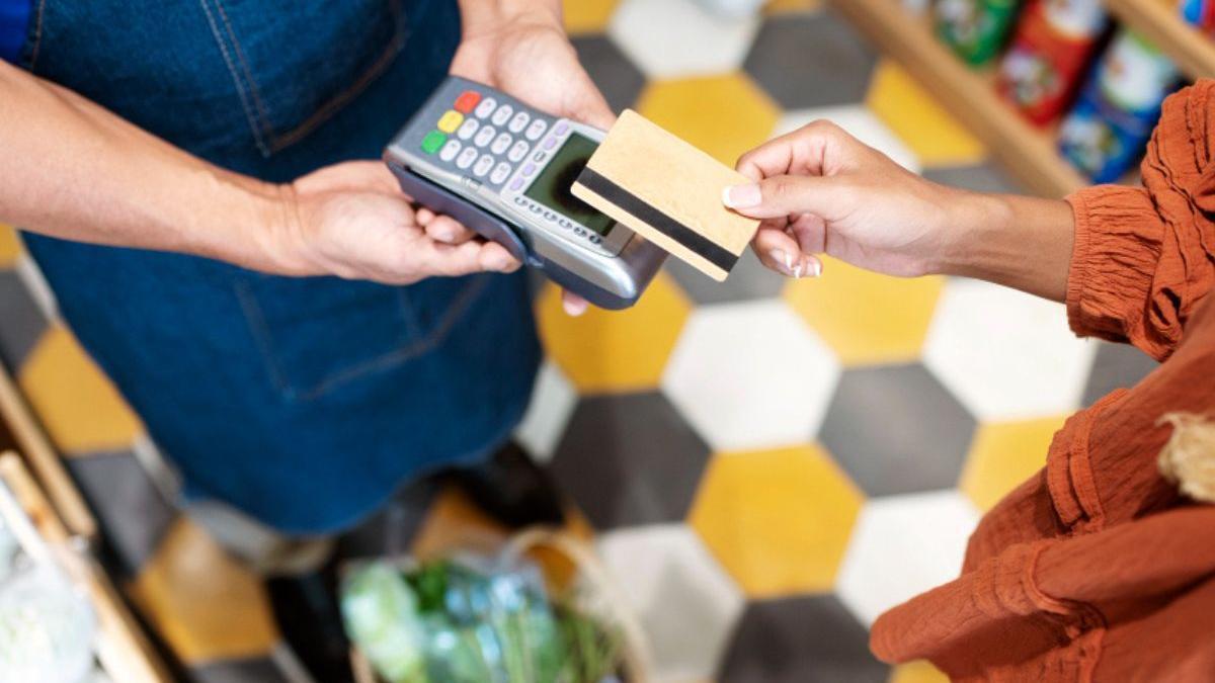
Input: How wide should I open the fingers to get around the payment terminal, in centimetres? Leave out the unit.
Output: 7.5
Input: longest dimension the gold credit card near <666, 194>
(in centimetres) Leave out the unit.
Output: 8.4
